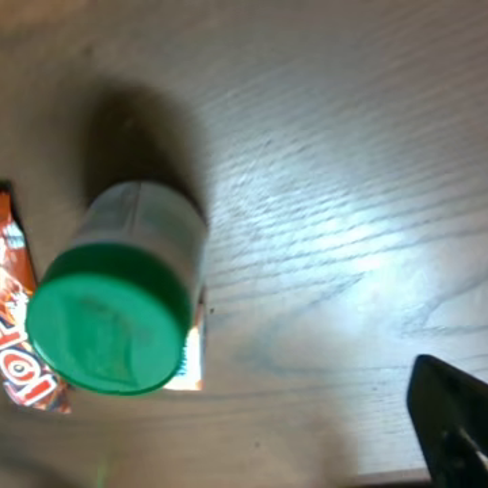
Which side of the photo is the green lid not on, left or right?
right
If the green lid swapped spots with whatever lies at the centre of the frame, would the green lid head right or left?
right
